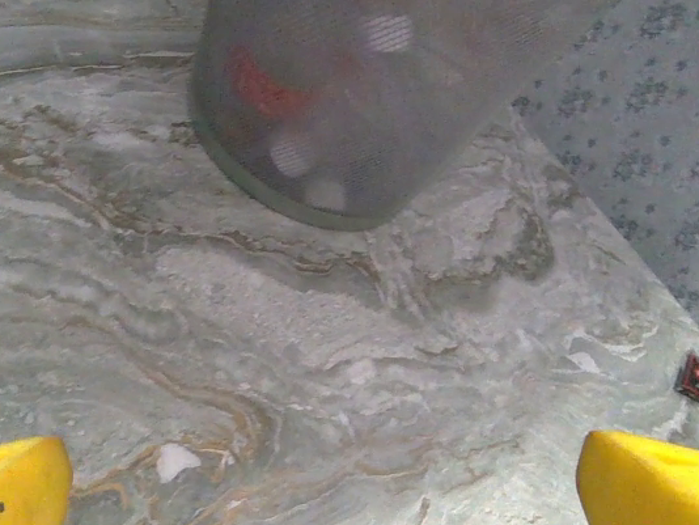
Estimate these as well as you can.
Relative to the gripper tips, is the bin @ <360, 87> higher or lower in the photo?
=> Higher.
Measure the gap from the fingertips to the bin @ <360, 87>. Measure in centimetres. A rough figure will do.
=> 27 centimetres.
